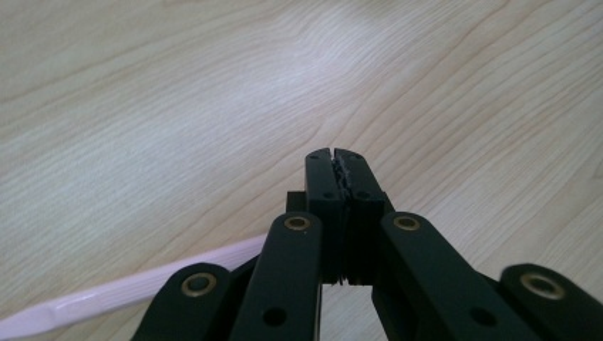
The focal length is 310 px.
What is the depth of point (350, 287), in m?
0.162
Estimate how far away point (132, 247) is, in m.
0.143
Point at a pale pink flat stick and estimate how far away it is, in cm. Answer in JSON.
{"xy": [121, 291], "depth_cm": 14.0}
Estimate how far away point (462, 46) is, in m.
0.188
